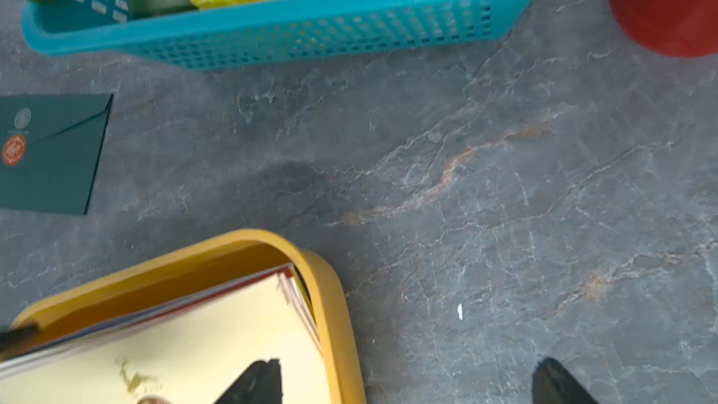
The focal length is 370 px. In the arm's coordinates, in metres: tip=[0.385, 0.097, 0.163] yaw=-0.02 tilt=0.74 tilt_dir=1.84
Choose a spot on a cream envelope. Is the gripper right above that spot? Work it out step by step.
Cream envelope: pixel (139, 387)
Where the gripper would land: (467, 311)
Gap right in the image ≈ -0.188 m
Gap up in the image ≈ -0.040 m
Image right, in the arm's axes = (cos(yaw), sin(yaw)) = (cos(-0.02), sin(-0.02)) = (1.000, -0.020)
Image up, in the arm's axes = (-sin(yaw), cos(yaw)) = (0.020, 1.000)
Move = gap right × image right + gap up × image up = -0.188 × (1.000, -0.020) + (-0.040) × (0.020, 1.000) = (-0.189, -0.036) m
New position = tip + move = (0.385, 0.097) + (-0.189, -0.036) = (0.196, 0.061) m
Distance to move = √((-0.189)² + (-0.036)²) = 0.192 m
Lined up (within 0.02 m)? 0.192 ≥ 0.02, so no
